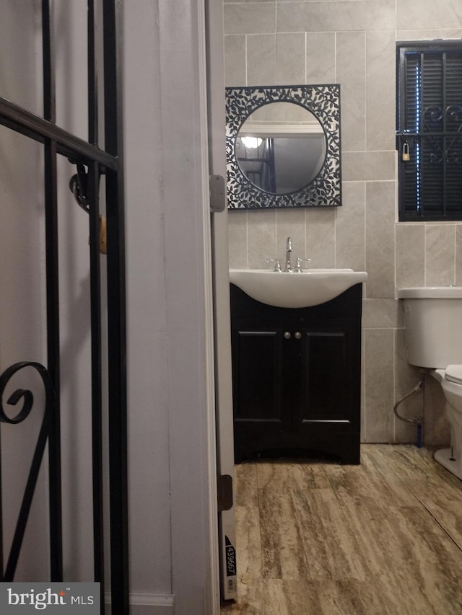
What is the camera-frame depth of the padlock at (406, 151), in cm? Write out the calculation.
Opposite edges: (406, 140), (406, 161)
Physical size parallel to the image plane ≈ 10.9 cm
Size in the image = 161 - 140 = 21 px
Focal length ≈ 470 px
Distance from the camera = focal length × physical size / size in the image = 470 × 10.9 / 21 = 244.0 cm
